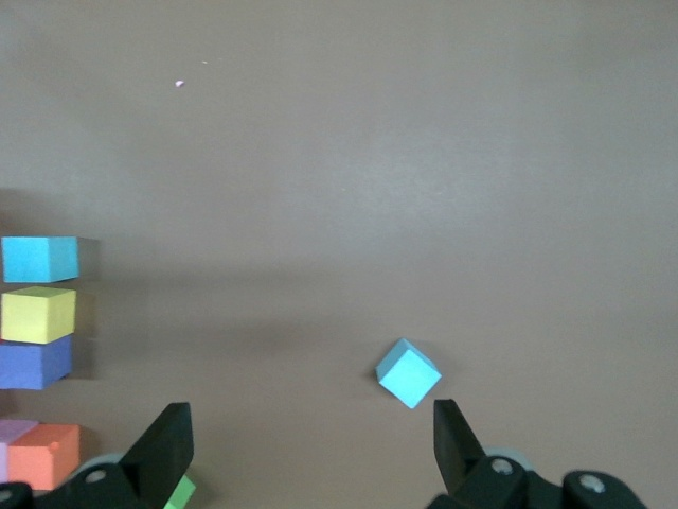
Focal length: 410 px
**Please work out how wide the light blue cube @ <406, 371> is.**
Around 7.6 centimeters, I'd say.

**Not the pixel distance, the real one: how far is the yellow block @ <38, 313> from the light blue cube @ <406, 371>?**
Best guess: 49.1 centimeters.

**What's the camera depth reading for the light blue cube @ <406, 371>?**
It's roughly 54.8 centimeters from the lens.

